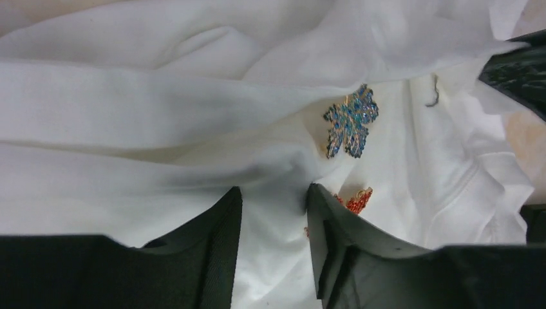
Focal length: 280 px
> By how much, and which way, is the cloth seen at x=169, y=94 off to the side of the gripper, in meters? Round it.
left 0.04
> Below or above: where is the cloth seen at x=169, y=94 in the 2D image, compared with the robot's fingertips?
above
